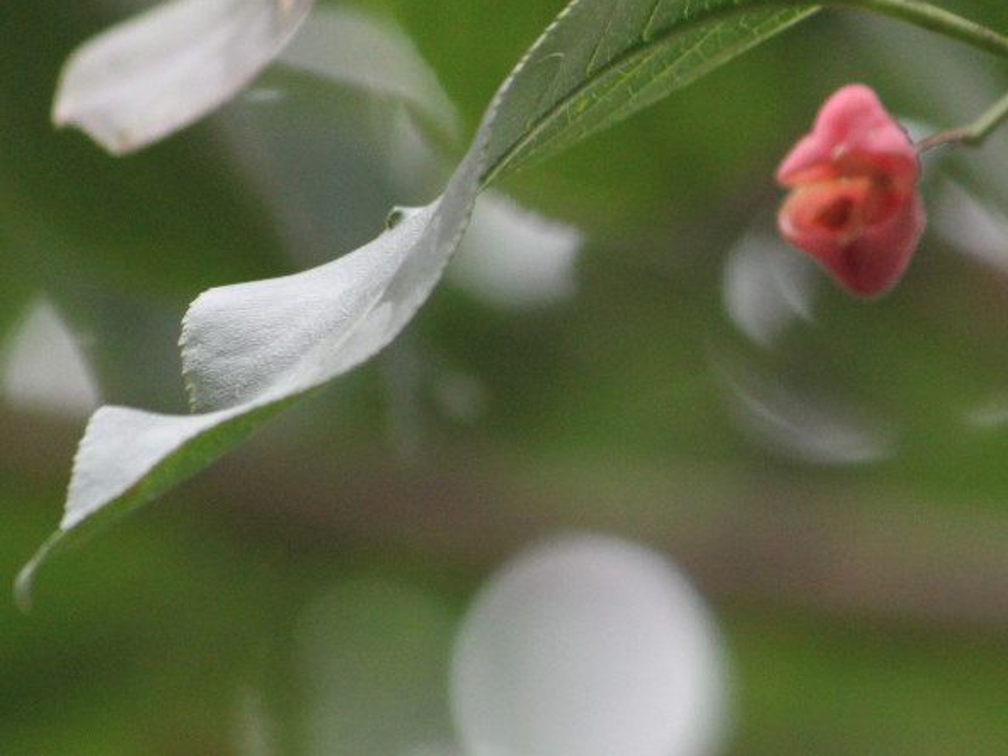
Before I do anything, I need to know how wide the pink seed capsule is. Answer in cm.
1.0 cm
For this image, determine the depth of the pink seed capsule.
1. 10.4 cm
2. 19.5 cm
2
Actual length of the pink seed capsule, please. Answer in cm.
1.6 cm
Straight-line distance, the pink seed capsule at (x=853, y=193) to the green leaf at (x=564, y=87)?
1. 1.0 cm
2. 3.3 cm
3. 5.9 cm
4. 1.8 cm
2
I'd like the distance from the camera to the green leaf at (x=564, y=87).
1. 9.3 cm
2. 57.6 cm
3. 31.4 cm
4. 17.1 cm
4
